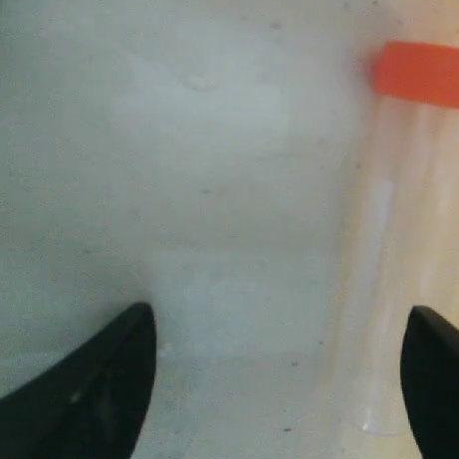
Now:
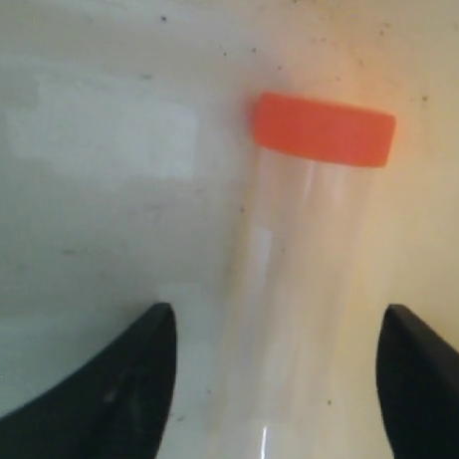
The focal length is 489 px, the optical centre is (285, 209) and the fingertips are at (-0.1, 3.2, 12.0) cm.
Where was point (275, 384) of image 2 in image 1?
[385, 343]
